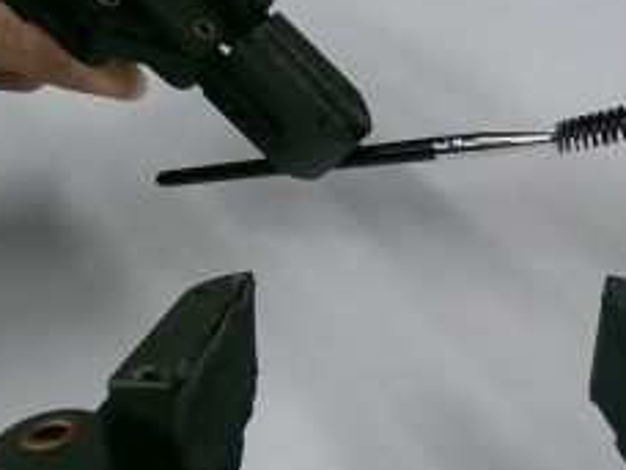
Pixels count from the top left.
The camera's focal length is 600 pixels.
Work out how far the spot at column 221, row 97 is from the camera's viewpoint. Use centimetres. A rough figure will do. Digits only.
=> 16
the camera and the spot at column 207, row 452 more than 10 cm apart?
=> Nope
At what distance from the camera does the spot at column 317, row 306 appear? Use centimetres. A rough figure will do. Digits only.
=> 23
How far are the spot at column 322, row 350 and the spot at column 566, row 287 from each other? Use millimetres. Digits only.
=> 89
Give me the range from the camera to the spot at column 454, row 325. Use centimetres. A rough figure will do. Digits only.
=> 20
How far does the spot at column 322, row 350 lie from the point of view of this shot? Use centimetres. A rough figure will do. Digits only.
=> 21
